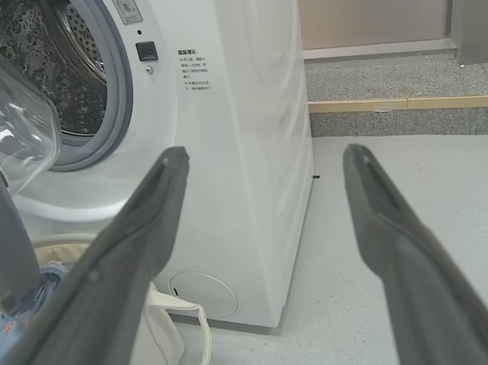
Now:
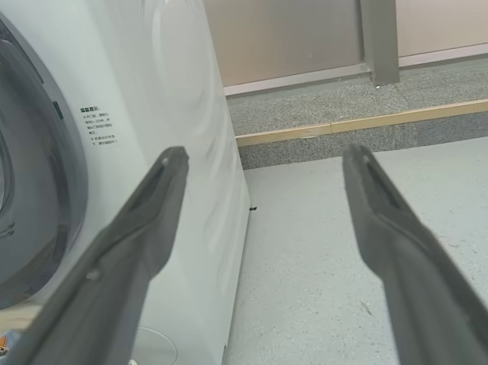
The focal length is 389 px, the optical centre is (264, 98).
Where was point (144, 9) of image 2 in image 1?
out of view
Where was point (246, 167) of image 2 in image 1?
[313, 134]
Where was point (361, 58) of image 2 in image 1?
[447, 32]
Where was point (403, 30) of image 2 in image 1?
out of view
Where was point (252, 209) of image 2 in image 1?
[315, 178]
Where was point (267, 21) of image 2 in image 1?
out of view
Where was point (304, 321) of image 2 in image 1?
[365, 294]
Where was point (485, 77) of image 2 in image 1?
out of view
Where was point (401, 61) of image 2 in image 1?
out of view
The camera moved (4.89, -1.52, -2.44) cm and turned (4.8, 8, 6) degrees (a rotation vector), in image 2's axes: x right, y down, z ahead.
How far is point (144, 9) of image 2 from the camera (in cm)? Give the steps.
Same point in image 1: out of view, so can't triangulate
Depth by eye ≈ 51.3 cm
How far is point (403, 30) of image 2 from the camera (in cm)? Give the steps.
Same point in image 1: out of view, so can't triangulate
Depth by eye ≈ 133.9 cm
